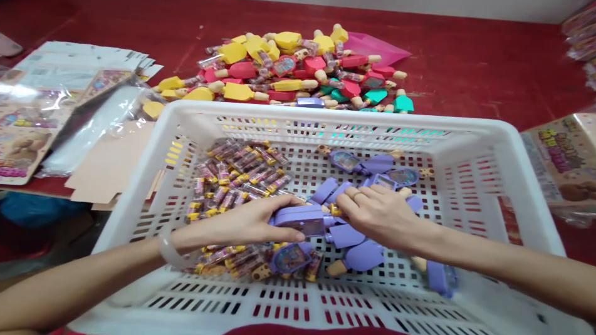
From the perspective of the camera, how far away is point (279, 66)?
0.493 m

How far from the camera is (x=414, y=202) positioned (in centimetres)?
45.5

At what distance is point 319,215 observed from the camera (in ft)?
0.865

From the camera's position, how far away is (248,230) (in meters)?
0.235

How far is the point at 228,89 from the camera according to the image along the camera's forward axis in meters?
0.473

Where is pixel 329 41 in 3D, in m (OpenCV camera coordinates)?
(0.088, -0.469, 0.507)

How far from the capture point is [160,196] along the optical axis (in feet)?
1.145

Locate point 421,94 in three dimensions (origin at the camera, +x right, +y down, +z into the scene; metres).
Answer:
(0.401, -0.316, 0.615)

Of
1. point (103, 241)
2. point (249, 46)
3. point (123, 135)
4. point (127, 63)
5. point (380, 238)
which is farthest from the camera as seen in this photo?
point (127, 63)

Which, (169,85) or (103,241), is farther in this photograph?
(169,85)

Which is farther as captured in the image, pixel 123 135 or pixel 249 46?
pixel 123 135

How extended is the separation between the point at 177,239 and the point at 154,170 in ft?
0.580

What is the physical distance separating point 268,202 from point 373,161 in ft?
1.035

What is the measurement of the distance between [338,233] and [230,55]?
62.5cm

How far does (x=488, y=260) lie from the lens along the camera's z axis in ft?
0.739

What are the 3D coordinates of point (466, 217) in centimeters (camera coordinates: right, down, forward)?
(33.2, 12.7, 40.8)

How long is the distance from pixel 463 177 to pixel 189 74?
2.764ft

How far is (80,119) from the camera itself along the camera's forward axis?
1.677 feet

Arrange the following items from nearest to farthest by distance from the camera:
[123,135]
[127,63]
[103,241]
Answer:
1. [103,241]
2. [123,135]
3. [127,63]

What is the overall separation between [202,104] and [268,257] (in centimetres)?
40.9

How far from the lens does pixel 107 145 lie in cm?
48.8

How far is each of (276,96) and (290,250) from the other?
1.556 feet

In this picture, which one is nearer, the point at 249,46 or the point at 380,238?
the point at 380,238
